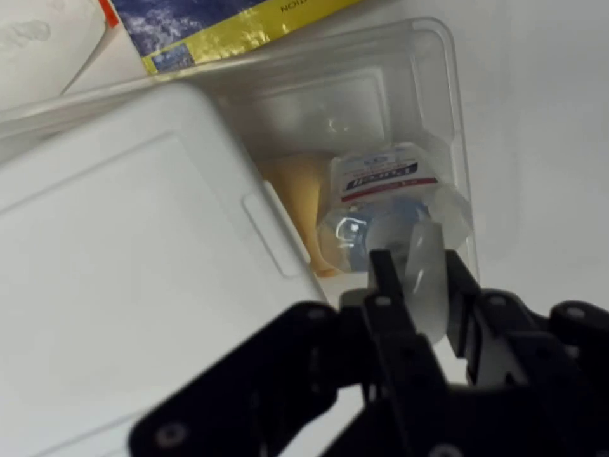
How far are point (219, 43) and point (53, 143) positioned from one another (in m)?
0.124

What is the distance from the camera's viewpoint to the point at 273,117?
14.84 inches

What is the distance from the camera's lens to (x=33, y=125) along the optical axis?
1.222ft

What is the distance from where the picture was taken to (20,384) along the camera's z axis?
1.017ft

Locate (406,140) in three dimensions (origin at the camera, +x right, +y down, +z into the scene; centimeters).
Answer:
(8.3, -7.2, 37.7)

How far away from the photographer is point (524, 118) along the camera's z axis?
1.247 feet

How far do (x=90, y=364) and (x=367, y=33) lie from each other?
30.4cm

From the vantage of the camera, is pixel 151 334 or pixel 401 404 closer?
pixel 401 404

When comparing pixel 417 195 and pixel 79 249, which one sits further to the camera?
pixel 79 249

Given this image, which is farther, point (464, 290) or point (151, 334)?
point (151, 334)

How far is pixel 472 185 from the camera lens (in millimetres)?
400

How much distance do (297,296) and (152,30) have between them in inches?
7.78

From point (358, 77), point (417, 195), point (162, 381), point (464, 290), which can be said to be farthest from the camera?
point (358, 77)

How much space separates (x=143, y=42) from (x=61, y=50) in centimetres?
8.5

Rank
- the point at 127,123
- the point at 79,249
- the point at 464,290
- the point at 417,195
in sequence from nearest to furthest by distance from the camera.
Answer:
the point at 464,290, the point at 417,195, the point at 127,123, the point at 79,249

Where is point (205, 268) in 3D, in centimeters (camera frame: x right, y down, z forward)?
(-5.9, 2.4, 28.2)

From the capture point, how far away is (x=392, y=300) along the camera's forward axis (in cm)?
12.7

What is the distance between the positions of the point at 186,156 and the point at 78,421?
0.199m

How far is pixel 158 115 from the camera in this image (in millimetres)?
248

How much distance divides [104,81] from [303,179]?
18.0 cm

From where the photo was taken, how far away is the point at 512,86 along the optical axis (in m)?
0.371

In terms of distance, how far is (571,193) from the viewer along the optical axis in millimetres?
404

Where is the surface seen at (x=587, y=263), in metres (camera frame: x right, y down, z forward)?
(0.268, 0.033, 0.428)
